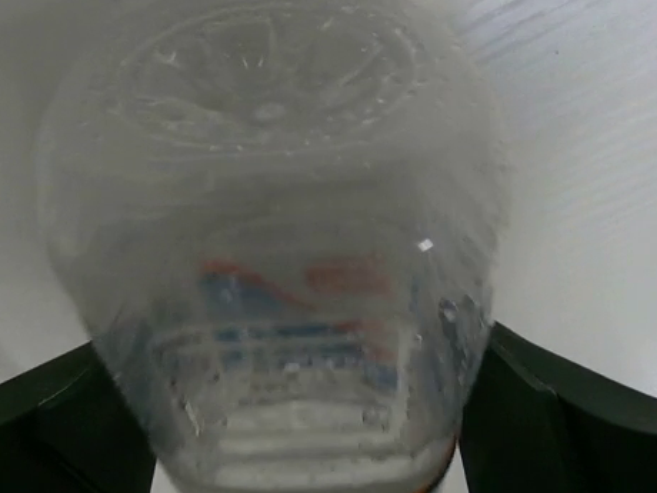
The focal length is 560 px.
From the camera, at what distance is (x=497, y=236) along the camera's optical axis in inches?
5.64

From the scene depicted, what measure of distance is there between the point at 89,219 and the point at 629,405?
0.366 feet

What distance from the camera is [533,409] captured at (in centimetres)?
8.8

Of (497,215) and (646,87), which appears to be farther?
(497,215)

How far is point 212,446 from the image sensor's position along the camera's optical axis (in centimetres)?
10.1

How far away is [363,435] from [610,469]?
4.4cm

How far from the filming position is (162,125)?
0.111 meters

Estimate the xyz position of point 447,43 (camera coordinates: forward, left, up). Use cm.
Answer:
(10.6, -2.3, 3.9)

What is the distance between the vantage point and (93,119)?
0.112 m

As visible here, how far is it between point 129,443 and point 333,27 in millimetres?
88

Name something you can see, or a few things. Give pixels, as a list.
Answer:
- bottle (277, 236)

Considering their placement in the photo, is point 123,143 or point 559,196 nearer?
point 123,143

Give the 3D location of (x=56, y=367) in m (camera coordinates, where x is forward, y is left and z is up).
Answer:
(0.094, 0.046, -0.020)

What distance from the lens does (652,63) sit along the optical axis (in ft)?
0.366

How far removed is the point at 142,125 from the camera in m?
0.112

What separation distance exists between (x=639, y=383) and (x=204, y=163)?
0.173 meters

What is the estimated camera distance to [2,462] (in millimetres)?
65

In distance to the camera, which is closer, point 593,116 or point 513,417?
point 513,417
